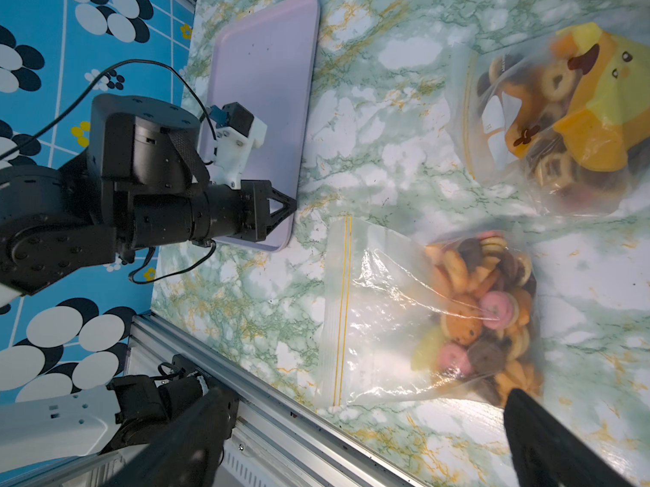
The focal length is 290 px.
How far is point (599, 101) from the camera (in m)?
0.21
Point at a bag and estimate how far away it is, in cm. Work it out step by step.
Pixel: (431, 328)
Endpoints: (325, 311), (537, 327)
Apparent size = √((537 - 325)² + (327 - 311)²) = 213 px
Physical size ≈ 23.4 cm
Distance from the camera = focal length · physical size / apparent size = 290 · 23.4 / 213 = 31.9 cm
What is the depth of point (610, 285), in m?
0.24
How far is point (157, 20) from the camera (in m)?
0.65
